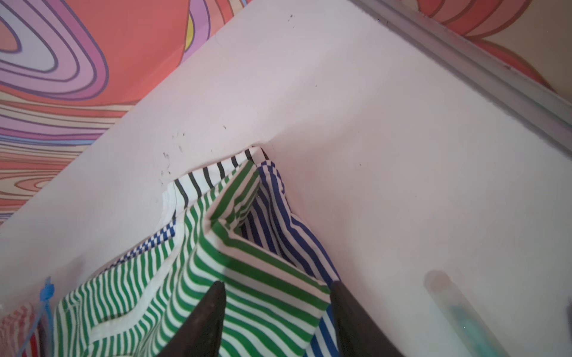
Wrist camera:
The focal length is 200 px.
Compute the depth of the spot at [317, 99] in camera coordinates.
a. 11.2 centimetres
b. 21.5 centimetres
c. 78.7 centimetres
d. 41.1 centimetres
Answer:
b
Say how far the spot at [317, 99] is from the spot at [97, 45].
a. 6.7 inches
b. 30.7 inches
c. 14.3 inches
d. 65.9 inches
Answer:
c
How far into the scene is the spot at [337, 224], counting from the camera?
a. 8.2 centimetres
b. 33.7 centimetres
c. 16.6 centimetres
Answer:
c
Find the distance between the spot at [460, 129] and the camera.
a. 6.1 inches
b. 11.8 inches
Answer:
a
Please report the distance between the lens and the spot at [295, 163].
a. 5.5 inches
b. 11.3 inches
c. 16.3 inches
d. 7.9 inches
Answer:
d
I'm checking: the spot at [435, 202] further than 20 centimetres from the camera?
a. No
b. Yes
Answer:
a
